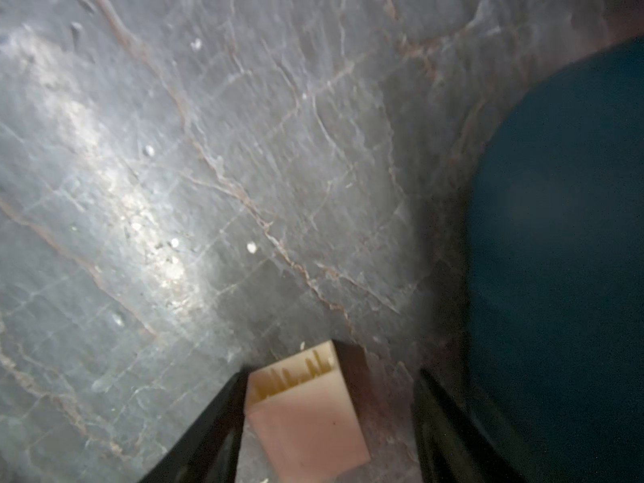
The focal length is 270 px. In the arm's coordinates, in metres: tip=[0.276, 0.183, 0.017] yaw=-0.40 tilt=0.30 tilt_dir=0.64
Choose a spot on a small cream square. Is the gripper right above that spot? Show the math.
Small cream square: pixel (299, 409)
Where the gripper would land: (322, 389)
Error right in the image: about -0.008 m
Error up in the image: about 0.001 m
Image right, in the arm's axes = (cos(yaw), sin(yaw)) = (cos(-0.40), sin(-0.40)) = (0.921, -0.389)
Image up, in the arm's axes = (-sin(yaw), cos(yaw)) = (0.389, 0.921)
Move = error right * image right + error up * image up = -0.008 * (0.921, -0.389) + 0.001 * (0.389, 0.921) = (-0.007, 0.004) m
Goal = tip + move = (0.276, 0.183) + (-0.007, 0.004) = (0.269, 0.187) m
Length of the move = sqrt((-0.007)^2 + 0.004^2) = 0.008 m
Lined up (within 0.02 m)? 0.008 < 0.02, so yes
